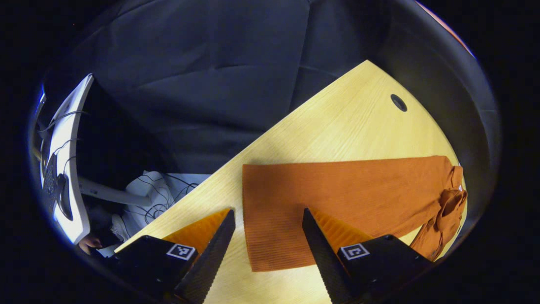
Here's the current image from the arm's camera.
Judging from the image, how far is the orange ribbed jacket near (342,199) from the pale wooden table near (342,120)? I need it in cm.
12.1
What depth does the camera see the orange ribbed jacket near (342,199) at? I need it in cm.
15.2
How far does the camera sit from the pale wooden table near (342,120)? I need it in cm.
20.1
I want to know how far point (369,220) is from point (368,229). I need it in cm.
1.3
